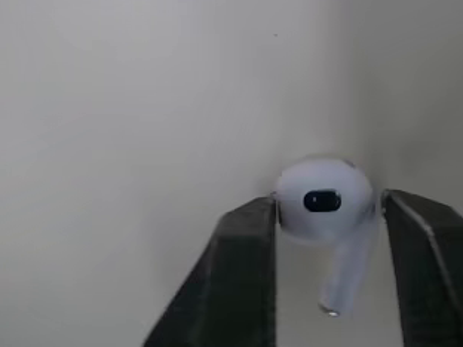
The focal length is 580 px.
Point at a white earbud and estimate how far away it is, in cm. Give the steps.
Location: (327, 200)
Endpoints: (304, 160), (361, 279)
Size in the image = √((361 - 304)² + (279 - 160)²) = 132 px
Actual size ≈ 2.5 cm
Distance from the camera = focal length × actual size / size in the image = 580 × 2.5 / 132 = 11.0 cm
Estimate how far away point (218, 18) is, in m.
0.095
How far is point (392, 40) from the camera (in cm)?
9.6
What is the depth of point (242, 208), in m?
0.087
